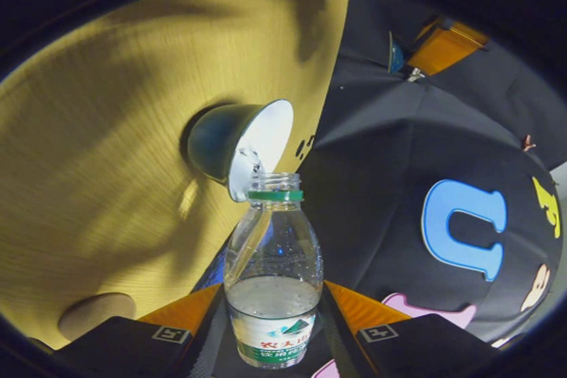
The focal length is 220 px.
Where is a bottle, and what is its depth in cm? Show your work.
Position in the image: (273, 263)
Opposite edges: (224, 270), (322, 270)
Size in the image = 322 - 224 = 98 px
True size ≈ 5.5 cm
Depth = focal length × true size / size in the image = 220 × 5.5 / 98 = 12.3 cm
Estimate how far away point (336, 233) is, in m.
0.633
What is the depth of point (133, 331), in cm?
6.9
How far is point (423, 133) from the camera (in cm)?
53.9
